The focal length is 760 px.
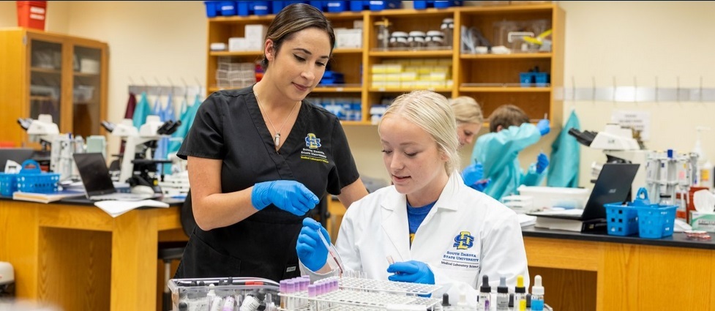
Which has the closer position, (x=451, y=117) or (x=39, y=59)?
(x=451, y=117)

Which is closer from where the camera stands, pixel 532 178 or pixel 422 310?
pixel 422 310

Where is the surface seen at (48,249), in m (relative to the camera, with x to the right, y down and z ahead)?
(-1.56, 0.48, 3.82)

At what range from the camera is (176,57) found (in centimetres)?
705

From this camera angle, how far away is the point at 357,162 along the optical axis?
6.40 metres

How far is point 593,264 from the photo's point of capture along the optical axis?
9.50 ft

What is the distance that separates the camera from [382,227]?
80.2 inches

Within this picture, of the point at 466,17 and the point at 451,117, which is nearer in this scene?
the point at 451,117

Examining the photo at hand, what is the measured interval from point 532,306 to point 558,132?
14.5ft

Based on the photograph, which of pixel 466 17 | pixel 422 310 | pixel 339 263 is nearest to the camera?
pixel 422 310

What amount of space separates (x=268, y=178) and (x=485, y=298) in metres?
0.86

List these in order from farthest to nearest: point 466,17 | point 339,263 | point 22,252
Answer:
point 466,17 > point 22,252 > point 339,263

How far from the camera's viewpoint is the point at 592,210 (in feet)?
9.73

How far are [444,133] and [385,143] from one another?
0.16 meters

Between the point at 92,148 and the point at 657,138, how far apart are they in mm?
3902

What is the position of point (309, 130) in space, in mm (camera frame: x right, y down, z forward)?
(-146, -75, 2287)

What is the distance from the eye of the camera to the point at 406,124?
191 centimetres

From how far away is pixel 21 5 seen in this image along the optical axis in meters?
6.52

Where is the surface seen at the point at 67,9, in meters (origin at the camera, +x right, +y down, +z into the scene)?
(-2.88, -1.46, 7.52)

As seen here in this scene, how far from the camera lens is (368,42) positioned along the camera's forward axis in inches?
231

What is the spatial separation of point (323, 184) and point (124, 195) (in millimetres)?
1886

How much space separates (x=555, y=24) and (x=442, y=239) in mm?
3780

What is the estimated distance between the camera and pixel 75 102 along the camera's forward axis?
697cm
